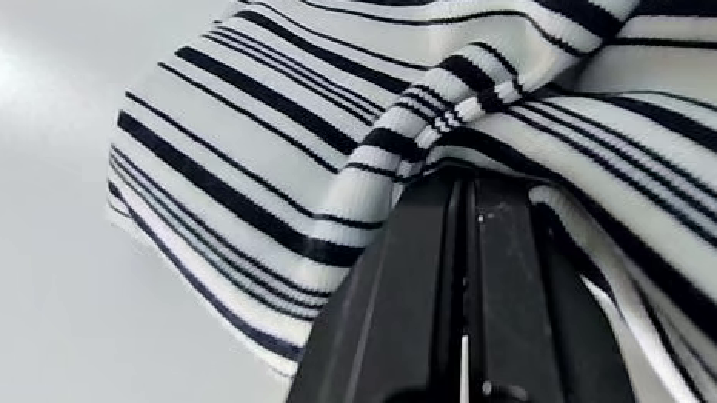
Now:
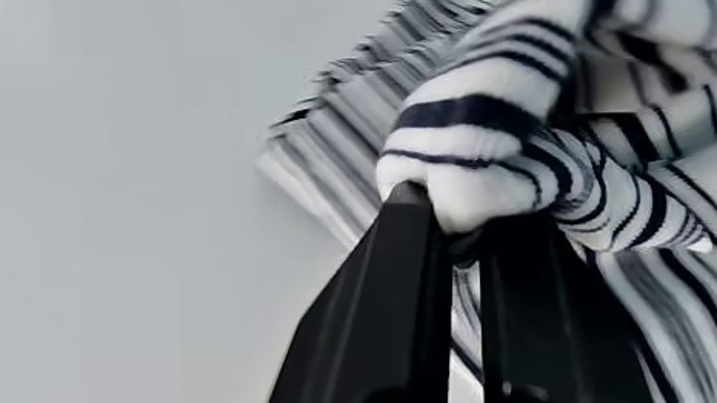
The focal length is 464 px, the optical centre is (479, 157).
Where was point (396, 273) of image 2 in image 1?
on the gripper
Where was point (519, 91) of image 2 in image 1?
moved
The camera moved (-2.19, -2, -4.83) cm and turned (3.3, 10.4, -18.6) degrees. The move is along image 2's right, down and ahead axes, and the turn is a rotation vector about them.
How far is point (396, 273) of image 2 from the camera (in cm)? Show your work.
In image 1: it moves with the camera, so can't triangulate
Estimated depth ≈ 6.3 cm
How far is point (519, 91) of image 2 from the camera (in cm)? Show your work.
In image 1: it moved, so can't triangulate
Estimated depth ≈ 6.9 cm
